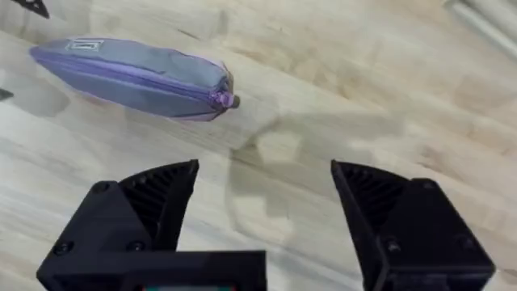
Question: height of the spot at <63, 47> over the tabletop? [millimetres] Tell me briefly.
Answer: Its height is 83 mm.

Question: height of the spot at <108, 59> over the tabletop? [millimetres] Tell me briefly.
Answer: It's 90 mm up.

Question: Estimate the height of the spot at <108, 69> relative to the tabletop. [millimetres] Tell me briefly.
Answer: Its height is 93 mm.

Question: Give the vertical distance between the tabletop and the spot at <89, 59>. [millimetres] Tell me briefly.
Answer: Its height is 92 mm.

